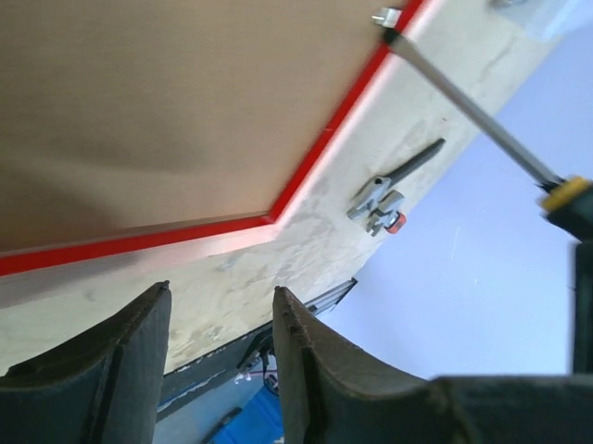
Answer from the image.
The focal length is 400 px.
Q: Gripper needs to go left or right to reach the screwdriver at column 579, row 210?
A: From what I can see, right.
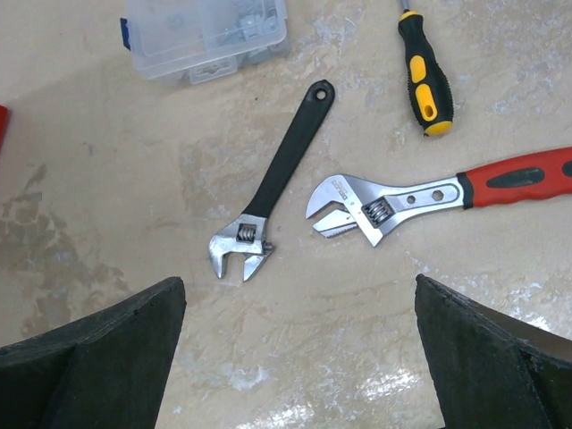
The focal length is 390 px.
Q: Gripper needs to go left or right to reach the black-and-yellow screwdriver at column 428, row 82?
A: From what I can see, right.
